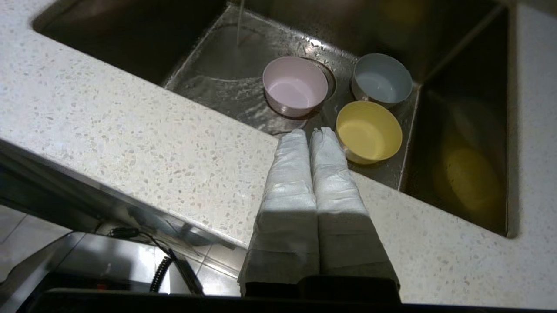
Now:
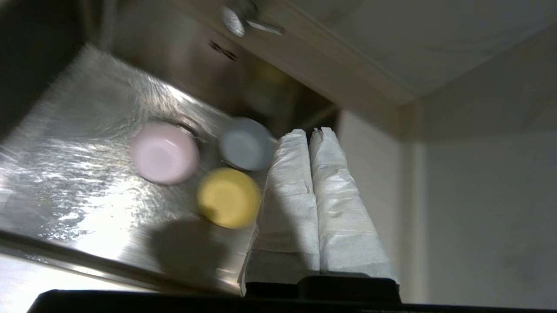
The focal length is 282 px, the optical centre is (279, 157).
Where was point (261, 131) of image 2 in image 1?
[394, 70]
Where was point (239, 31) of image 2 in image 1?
out of view
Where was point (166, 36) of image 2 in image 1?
out of view
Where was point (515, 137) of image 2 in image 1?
out of view
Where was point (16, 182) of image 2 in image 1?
hidden
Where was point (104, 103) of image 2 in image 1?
[238, 46]
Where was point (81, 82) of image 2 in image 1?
[220, 30]
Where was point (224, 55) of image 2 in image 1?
out of view
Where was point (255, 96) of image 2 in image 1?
[391, 19]
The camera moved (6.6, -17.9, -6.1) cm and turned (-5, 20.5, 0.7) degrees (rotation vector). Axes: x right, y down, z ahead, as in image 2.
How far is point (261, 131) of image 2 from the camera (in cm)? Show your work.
Match in image 1: (394, 70)
Lens distortion: small
Without the rotation = (394, 70) rotated by (5, -20.5, -0.7) degrees = (288, 49)
Disparity in y = 49 - 131 = -82 px
Pixels from centre = 49 - 157 = -108 px
Depth = (focal length * move down - pixels from centre * move ahead) / disparity = (282 * (-17.9) - (-108) * (-6.1)) / (-82) = (-5047.8 - 658.8) / (-82) = -5706.6 / (-82) = 69.6 cm
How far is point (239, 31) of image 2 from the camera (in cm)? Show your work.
Match in image 1: out of view, so can't triangulate
Depth ≈ 49.3 cm
